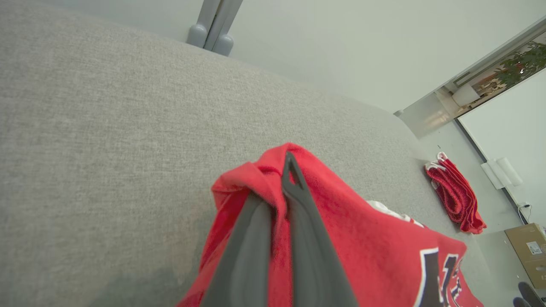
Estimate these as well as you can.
Q: 8 cm of clearance, enough for the red cloth at <450, 183>? Return JSON.
A: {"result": true}
Q: Give me the range from the camera to the red cloth at <450, 183>. Use cm. Return JSON.
A: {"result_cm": 39.4}
